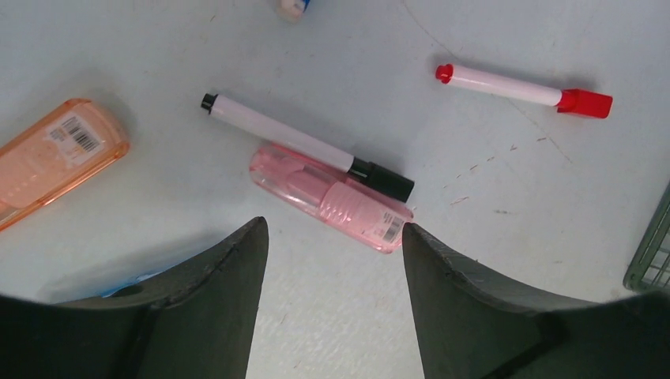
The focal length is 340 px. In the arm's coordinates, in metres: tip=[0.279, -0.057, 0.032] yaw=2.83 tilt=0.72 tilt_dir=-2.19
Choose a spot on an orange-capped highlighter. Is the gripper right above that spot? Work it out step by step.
Orange-capped highlighter: at (75, 141)
Where the gripper would land: (326, 222)
Error right in the picture ~ -0.098 m
Error up in the picture ~ 0.041 m
Picture right, in the arm's axes = (cos(yaw), sin(yaw)) = (cos(2.83), sin(2.83)) = (-0.952, 0.307)
Picture up, in the arm's axes = (-sin(yaw), cos(yaw)) = (-0.307, -0.952)
Move = error right * picture right + error up * picture up = -0.098 * (-0.952, 0.307) + 0.041 * (-0.307, -0.952) = (0.081, -0.069) m
Target = tip + move = (0.279, -0.057) + (0.081, -0.069) = (0.360, -0.126) m
Length of the move = sqrt(0.081**2 + (-0.069)**2) = 0.106 m
Lined up (within 0.02 m)? 0.106 >= 0.02, so no
